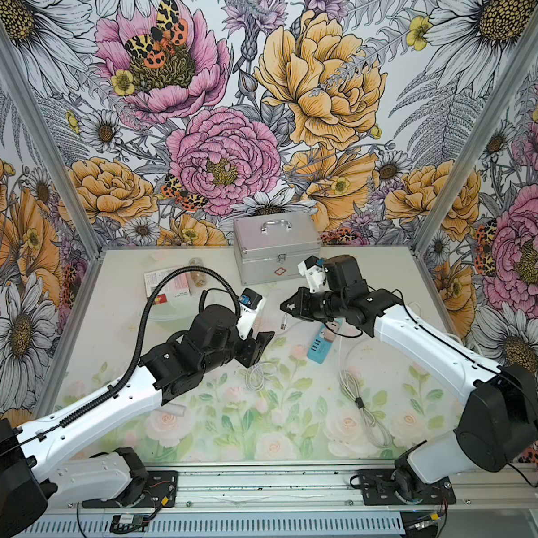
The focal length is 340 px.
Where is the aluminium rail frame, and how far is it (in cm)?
(245, 503), 74.3 cm
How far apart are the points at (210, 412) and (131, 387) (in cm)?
41.8
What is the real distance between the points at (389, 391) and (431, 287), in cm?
48.0
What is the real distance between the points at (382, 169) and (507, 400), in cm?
75.4
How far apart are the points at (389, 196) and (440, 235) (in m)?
0.23
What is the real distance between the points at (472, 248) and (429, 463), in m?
0.67
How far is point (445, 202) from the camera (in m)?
1.10
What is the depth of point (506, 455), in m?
0.44
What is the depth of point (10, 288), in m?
0.83
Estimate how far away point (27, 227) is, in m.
0.89
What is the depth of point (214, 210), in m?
1.15
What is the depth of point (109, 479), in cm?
59.1
